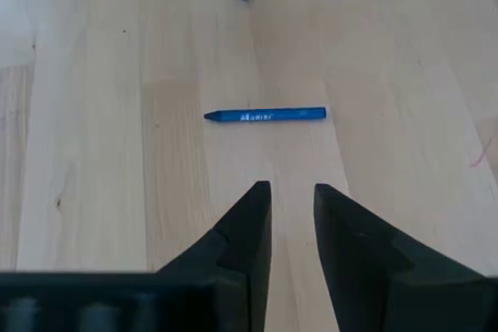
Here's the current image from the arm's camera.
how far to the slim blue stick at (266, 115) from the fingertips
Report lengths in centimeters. 14.7 centimeters.
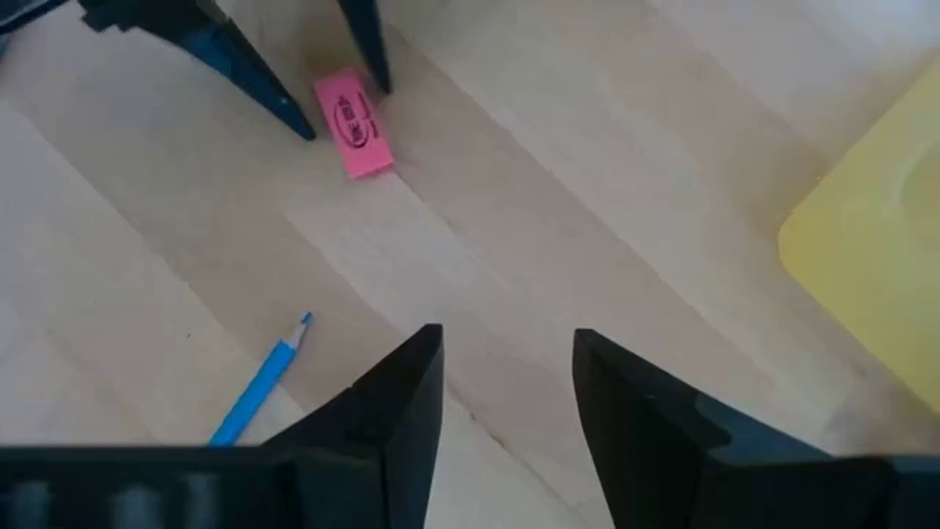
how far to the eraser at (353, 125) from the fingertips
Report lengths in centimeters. 13.1 centimeters.
